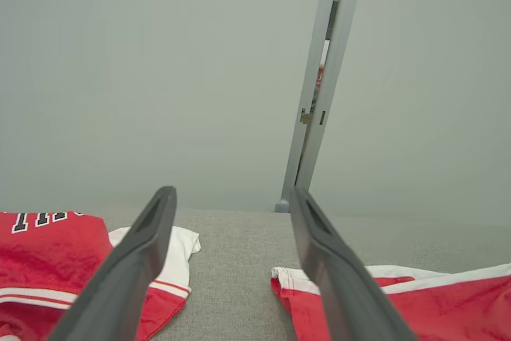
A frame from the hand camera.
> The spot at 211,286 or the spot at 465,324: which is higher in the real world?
the spot at 465,324
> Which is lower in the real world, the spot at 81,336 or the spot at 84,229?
the spot at 84,229
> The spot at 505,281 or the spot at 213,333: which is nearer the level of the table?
the spot at 213,333
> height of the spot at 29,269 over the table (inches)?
about 2.0 inches
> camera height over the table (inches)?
about 9.8 inches
